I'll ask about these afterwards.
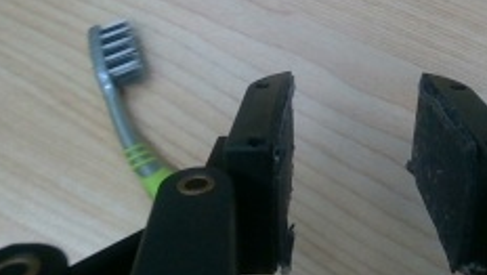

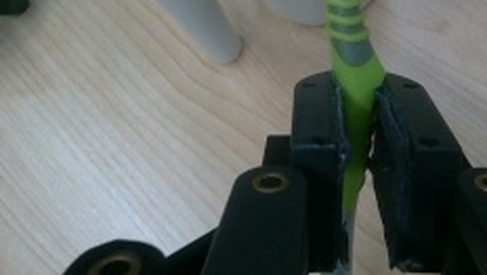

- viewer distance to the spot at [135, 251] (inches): 2.6
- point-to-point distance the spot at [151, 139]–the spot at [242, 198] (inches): 6.7
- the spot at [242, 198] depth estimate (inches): 2.8
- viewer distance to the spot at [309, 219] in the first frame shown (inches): 6.2
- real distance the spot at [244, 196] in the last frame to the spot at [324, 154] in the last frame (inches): 0.6
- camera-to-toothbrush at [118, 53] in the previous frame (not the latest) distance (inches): 7.1
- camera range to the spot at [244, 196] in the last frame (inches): 2.8
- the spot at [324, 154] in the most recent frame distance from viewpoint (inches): 3.1
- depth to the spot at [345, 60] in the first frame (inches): 6.9
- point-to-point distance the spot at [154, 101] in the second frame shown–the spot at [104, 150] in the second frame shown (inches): 1.3
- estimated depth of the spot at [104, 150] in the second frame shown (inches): 9.5
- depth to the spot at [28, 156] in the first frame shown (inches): 7.3
